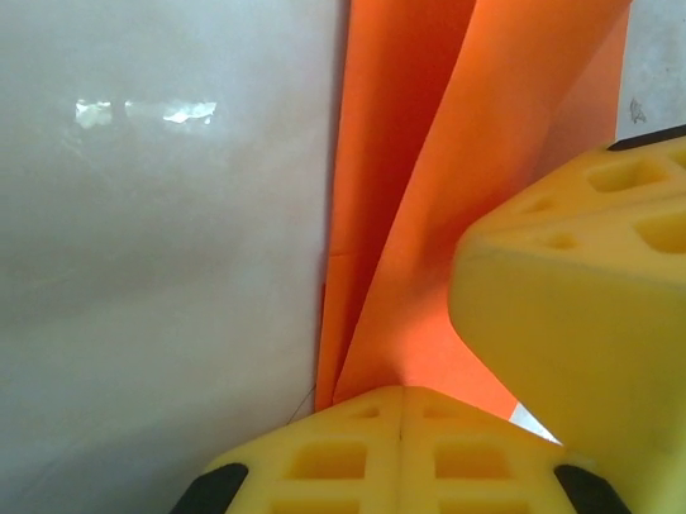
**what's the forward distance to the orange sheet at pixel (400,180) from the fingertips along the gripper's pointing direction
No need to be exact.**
0.01 m

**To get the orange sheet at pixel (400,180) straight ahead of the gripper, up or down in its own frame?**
up

